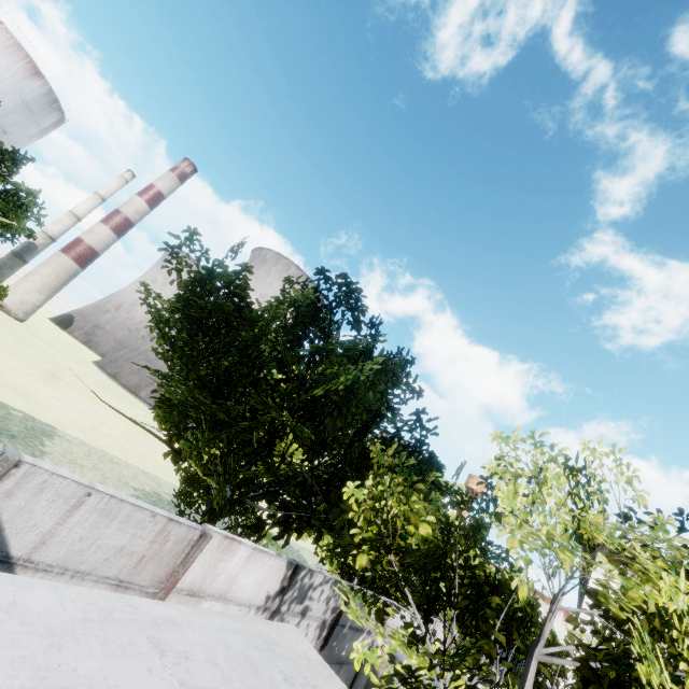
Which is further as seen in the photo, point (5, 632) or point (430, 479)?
point (430, 479)

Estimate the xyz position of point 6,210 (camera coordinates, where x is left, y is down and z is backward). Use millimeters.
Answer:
(9299, -3693, -9492)

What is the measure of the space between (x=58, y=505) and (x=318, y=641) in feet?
25.2

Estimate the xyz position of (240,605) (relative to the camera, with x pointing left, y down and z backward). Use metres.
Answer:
(1.93, 4.84, -6.39)

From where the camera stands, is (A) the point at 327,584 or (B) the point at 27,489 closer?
(B) the point at 27,489

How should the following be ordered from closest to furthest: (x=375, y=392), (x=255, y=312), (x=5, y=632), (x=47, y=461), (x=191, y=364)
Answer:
(x=5, y=632) < (x=191, y=364) < (x=255, y=312) < (x=375, y=392) < (x=47, y=461)

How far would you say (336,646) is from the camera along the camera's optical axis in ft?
30.1

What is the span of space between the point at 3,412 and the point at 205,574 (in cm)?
1685

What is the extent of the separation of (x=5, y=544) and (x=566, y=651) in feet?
27.2

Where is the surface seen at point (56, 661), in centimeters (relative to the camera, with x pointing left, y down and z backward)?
(176, 193, -210)

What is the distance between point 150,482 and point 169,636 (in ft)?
70.6

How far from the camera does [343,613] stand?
358 inches

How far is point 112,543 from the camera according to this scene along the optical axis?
4.38m

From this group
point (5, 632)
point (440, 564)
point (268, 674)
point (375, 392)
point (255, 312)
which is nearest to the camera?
point (5, 632)

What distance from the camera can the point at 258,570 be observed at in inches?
257

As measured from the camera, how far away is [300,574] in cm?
751

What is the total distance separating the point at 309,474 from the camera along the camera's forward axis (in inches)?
297

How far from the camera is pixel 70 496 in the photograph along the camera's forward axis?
3.93 m

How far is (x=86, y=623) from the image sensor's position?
2518 mm

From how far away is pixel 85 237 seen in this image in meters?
54.8

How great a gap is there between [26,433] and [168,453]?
39.9 ft

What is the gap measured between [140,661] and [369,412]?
8.31 meters

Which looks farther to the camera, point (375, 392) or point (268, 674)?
point (375, 392)
